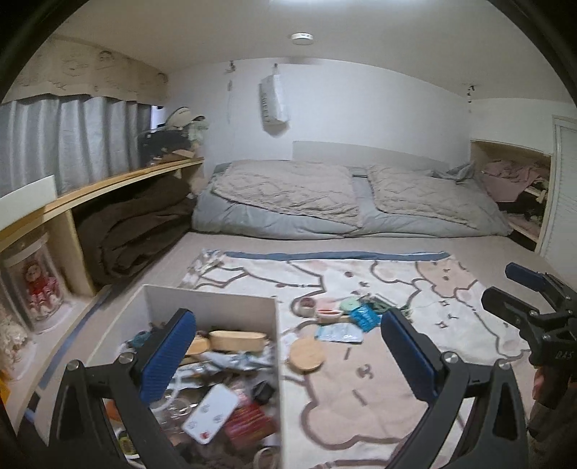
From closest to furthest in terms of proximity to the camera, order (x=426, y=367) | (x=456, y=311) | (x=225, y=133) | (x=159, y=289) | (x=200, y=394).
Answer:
(x=426, y=367), (x=200, y=394), (x=159, y=289), (x=456, y=311), (x=225, y=133)

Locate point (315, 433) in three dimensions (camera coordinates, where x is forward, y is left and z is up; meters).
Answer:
(0.235, -0.043, -0.272)

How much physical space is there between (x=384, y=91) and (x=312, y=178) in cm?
82.4

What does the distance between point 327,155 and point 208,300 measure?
116.3 cm

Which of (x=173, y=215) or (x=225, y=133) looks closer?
(x=173, y=215)

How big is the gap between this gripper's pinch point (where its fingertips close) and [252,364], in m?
0.209

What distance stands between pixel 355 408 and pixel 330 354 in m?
0.129

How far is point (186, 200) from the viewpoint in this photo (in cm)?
86.6

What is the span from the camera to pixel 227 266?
2.208 feet

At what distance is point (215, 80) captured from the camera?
1033 millimetres

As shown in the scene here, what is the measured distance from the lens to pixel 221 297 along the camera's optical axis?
0.371 m

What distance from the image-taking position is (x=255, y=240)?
3.023 ft

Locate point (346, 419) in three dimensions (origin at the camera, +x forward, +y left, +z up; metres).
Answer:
(0.255, -0.094, -0.267)

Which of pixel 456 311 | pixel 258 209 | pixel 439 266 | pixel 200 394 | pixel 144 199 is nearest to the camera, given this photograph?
pixel 200 394

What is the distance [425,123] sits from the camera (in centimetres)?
112.3

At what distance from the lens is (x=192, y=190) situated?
0.937 meters

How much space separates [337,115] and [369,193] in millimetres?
523

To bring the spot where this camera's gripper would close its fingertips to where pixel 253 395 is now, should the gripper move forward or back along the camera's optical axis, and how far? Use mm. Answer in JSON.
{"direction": "forward", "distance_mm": 116}

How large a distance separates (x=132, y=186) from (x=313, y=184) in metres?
0.810

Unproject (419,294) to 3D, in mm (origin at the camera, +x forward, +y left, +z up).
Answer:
(543, -383, -136)

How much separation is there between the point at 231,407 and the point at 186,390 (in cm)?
6.9

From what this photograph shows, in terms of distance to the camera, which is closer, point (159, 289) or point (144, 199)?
point (159, 289)

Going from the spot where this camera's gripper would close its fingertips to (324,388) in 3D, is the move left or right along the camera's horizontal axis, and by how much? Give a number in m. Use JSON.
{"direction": "right", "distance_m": 0.065}

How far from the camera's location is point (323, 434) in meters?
0.233

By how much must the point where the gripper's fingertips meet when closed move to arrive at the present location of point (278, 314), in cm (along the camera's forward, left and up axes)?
(20.2, 1.1, -6.9)

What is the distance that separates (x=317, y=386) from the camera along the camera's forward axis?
322 mm

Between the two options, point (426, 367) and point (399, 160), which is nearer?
point (426, 367)
